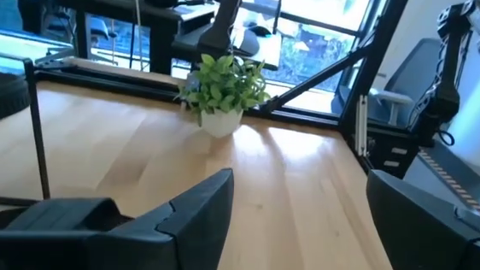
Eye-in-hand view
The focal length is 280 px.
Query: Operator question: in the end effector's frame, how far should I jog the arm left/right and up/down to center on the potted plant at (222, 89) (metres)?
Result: 0.100 left, then 0.039 down
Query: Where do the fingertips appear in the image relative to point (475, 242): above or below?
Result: above
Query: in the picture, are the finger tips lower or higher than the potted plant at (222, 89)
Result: lower
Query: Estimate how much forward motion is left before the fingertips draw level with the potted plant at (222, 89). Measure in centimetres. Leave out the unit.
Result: 40.7
